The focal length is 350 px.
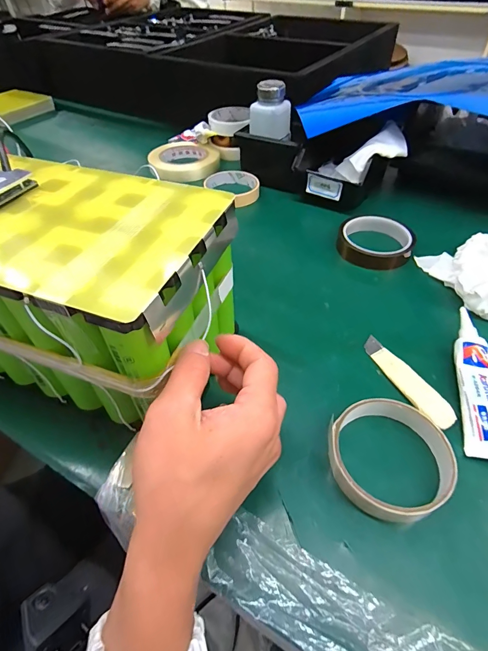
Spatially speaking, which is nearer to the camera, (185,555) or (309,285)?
(185,555)

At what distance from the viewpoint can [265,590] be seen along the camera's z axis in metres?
0.210

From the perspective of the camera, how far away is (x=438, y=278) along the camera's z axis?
1.304 ft

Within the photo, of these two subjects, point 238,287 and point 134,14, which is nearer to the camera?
point 238,287

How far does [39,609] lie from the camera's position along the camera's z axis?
197 millimetres

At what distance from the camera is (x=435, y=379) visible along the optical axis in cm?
30.8

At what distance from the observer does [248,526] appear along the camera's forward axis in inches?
9.17

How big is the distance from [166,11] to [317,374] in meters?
1.380

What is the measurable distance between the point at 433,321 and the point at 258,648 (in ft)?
1.425

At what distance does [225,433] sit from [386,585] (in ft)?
0.469

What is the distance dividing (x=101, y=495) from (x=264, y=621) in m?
0.133

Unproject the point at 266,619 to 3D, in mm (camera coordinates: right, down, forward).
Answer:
(13, 170, 201)

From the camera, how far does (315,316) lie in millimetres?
369

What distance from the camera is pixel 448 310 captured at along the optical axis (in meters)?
0.357

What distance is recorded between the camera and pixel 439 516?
23.6 centimetres

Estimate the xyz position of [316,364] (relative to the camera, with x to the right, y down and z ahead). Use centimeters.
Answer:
(6.7, 3.6, 32.2)

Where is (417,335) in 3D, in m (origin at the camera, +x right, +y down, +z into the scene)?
(0.169, 0.010, 0.340)

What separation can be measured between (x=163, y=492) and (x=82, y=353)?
0.100 metres

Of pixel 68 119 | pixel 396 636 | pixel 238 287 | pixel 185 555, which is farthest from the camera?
pixel 68 119

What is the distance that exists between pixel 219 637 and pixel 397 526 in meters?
0.362

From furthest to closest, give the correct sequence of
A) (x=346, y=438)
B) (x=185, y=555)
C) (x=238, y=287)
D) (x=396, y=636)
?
(x=238, y=287), (x=346, y=438), (x=396, y=636), (x=185, y=555)

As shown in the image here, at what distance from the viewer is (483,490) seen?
0.246 metres
